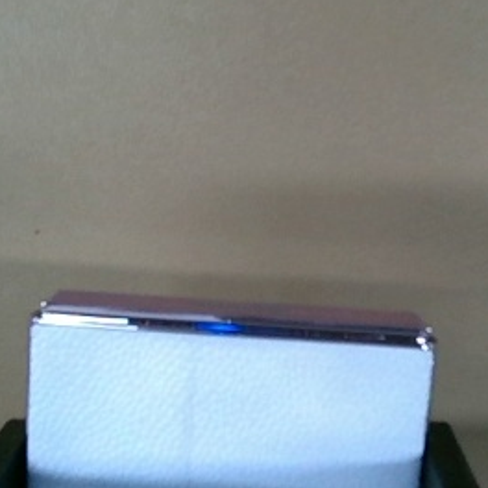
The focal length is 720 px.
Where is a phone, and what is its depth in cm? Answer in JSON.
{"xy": [226, 451], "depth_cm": 13.0}
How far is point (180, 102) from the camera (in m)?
0.208
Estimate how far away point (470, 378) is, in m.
0.219
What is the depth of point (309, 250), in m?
0.213
